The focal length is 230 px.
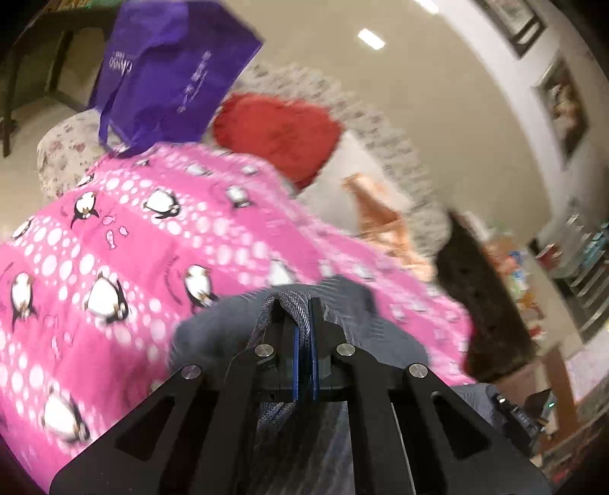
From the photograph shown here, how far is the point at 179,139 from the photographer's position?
0.427m

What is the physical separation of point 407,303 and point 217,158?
1.720ft

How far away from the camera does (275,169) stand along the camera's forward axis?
0.702 metres

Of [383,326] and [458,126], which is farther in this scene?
[458,126]

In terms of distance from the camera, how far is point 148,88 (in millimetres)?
283

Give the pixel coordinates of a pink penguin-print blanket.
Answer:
(95, 236)

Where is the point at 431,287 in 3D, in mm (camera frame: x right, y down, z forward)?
(440, 129, 703)

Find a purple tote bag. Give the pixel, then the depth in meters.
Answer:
[171,72], 0.293 meters

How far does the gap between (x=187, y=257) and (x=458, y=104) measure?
4.500ft

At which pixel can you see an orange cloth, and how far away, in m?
(377,217), 0.748 m

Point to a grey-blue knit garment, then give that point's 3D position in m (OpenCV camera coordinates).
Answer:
(213, 335), at (-0.085, 0.083, 0.203)

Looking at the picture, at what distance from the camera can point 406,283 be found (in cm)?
56.4

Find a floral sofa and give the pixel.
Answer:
(65, 152)

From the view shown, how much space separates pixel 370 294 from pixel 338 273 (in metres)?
0.068

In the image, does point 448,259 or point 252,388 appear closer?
point 252,388

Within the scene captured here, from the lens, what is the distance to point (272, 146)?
675 mm

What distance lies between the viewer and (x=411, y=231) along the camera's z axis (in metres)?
0.991

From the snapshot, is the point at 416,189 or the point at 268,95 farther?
the point at 416,189

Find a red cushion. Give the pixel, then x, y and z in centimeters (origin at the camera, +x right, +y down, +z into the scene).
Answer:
(278, 130), at (-7.4, -37.5, 66.7)

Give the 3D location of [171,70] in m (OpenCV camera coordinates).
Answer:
(-0.243, -0.333, 0.287)

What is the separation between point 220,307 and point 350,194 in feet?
2.030

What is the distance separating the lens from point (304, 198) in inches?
30.67

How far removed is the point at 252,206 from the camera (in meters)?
0.321
